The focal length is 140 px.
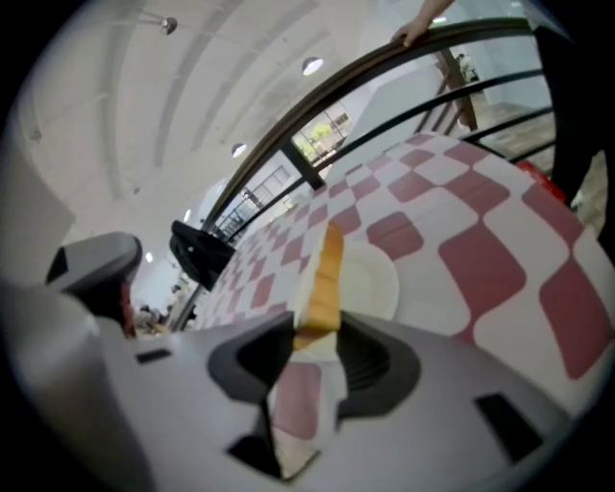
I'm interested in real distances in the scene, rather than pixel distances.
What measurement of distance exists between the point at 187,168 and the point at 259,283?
19.019 ft

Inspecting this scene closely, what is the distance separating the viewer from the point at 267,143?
499 mm

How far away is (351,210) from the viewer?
286 mm

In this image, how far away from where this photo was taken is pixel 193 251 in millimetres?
695

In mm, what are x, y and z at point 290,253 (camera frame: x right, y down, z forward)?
(-46, 26, 336)

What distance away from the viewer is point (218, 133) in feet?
12.75

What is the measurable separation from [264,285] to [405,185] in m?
0.35

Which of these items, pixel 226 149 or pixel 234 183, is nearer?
pixel 234 183

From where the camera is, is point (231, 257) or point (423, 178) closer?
point (423, 178)

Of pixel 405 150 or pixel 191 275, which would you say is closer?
pixel 405 150

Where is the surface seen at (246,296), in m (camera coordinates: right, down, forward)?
(-0.163, 0.140, 0.340)

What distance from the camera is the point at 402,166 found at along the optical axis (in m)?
0.26

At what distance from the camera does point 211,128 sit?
136.37 inches

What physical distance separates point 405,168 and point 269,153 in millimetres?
513

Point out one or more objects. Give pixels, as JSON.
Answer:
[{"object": "white plate", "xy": [380, 280]}, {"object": "red-and-white checked tablecloth", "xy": [462, 258]}]

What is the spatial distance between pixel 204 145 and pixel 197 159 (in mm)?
540

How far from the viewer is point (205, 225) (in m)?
0.97

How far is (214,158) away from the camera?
4464 millimetres
